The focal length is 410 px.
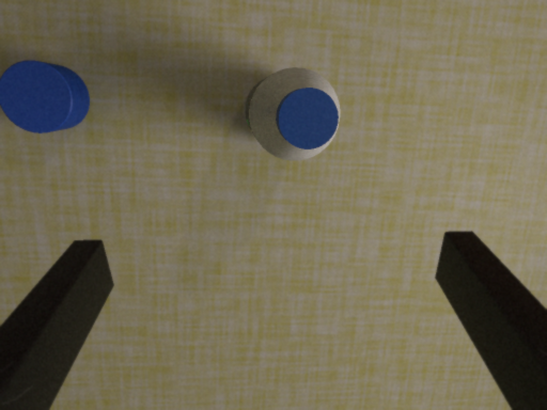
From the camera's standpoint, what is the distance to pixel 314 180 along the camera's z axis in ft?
1.165

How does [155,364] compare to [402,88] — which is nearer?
[402,88]

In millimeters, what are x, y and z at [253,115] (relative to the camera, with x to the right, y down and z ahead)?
(-11, -52, 236)

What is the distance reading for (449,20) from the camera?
0.332 metres

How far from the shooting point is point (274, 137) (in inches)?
8.92

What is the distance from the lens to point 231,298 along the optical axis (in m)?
0.376

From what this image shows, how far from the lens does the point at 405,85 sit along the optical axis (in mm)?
342

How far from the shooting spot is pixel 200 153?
0.339 m

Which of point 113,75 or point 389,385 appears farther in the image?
point 389,385

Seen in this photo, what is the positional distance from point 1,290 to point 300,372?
11.17 inches

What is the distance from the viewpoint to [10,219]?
0.338 m

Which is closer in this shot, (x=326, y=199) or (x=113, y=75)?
(x=113, y=75)

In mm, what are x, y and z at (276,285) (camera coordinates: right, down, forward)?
(2, 75, 377)

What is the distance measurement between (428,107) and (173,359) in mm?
327

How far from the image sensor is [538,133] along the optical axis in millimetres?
365

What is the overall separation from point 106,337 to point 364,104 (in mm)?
312

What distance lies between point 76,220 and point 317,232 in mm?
209
